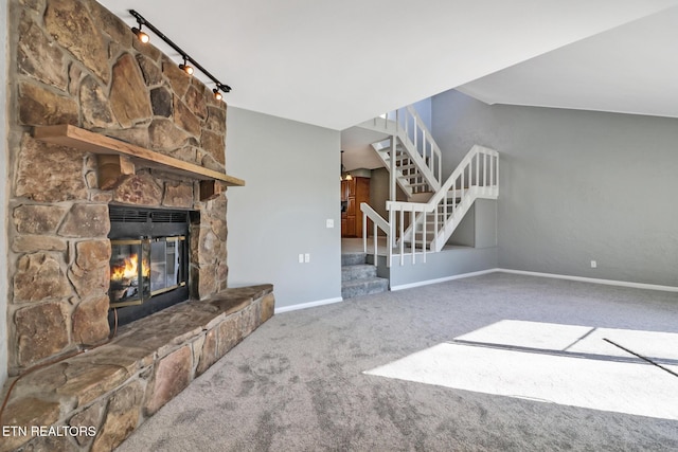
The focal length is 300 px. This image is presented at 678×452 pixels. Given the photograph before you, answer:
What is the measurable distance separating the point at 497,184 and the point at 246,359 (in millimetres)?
6485

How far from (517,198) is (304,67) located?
5.83 m

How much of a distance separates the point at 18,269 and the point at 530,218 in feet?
24.4

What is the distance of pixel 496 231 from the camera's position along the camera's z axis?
693 centimetres

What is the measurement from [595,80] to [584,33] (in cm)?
192

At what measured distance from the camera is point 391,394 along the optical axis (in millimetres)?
1982

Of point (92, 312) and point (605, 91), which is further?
point (605, 91)

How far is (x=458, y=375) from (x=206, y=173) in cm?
246

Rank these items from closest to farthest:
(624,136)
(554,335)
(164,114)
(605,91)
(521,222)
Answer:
(164,114) < (554,335) < (605,91) < (624,136) < (521,222)

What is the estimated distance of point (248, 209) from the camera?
11.5 ft

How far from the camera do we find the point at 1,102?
55.9 inches

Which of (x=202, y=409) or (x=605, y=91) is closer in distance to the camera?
(x=202, y=409)

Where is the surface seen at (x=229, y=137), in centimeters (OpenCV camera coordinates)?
(-120, -97, 333)

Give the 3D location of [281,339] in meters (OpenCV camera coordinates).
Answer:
(-0.55, 1.08, 2.91)

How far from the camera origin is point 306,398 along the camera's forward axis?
1934mm

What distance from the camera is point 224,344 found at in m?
2.54

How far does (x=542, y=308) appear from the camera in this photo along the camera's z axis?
3979 millimetres

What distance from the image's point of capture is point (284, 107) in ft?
11.2

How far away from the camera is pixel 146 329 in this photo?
204 cm

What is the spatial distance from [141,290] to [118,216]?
567mm

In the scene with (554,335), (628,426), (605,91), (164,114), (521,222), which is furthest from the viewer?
(521,222)

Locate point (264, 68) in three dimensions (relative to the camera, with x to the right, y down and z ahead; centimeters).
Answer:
(-63, -133, 257)
